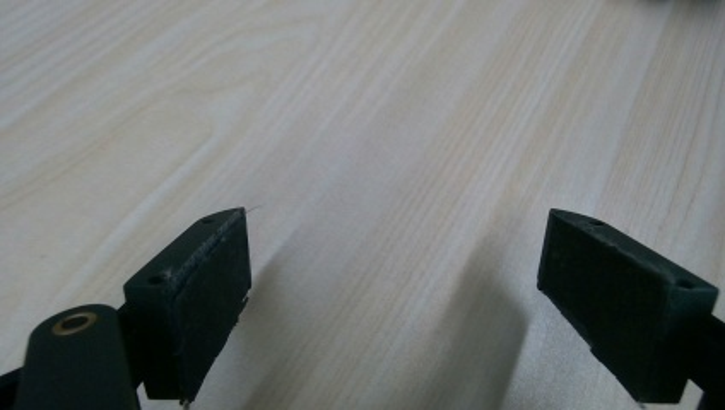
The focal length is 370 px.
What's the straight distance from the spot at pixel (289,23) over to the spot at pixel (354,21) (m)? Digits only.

0.027

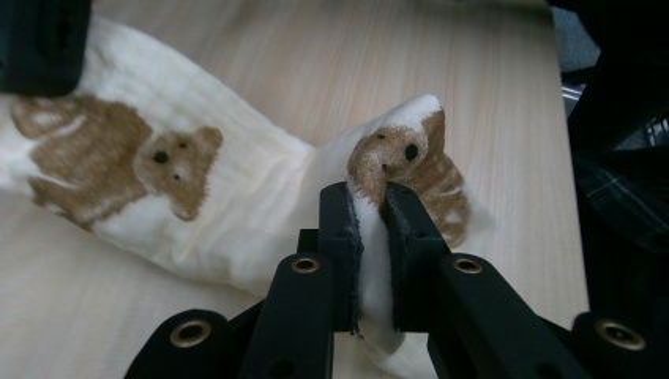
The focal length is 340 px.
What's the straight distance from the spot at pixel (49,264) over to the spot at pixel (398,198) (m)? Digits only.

0.148

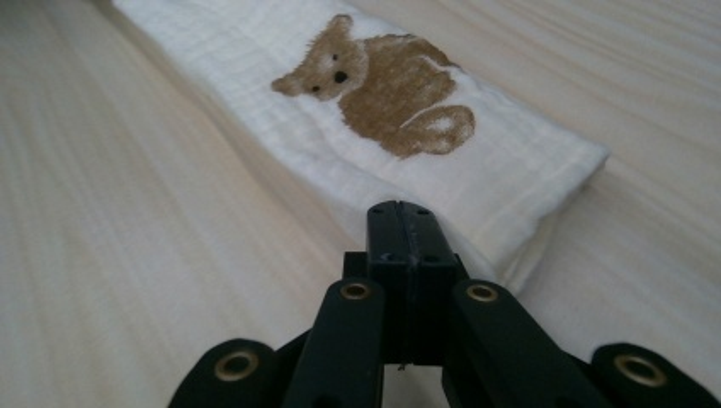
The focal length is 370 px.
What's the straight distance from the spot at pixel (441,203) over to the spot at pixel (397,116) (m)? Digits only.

0.034

